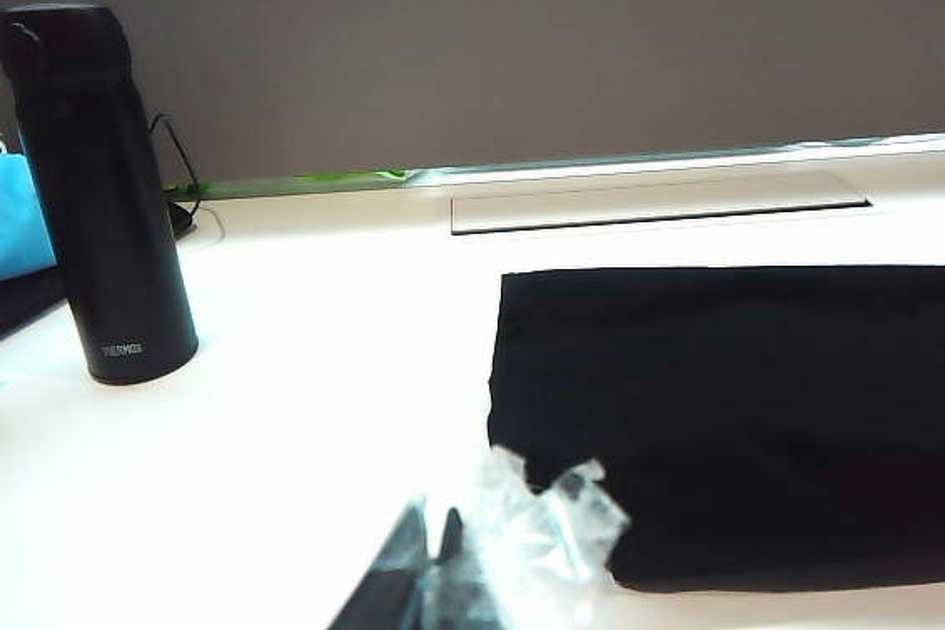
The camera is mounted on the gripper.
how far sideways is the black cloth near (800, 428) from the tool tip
15.3 centimeters right
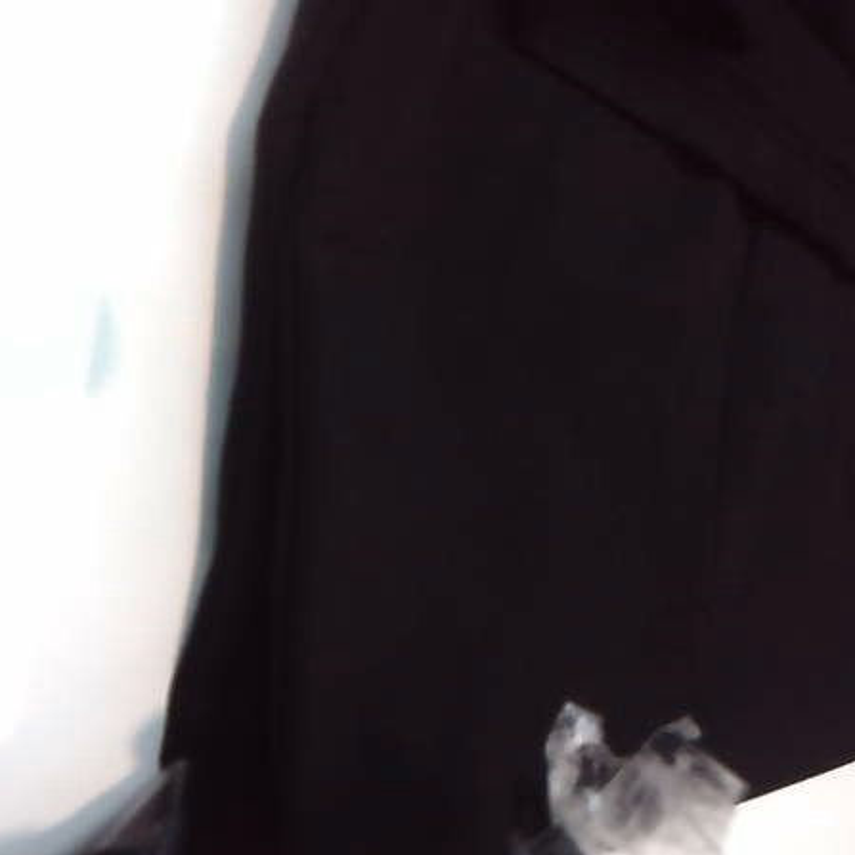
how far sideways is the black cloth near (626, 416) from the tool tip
4.6 centimeters right
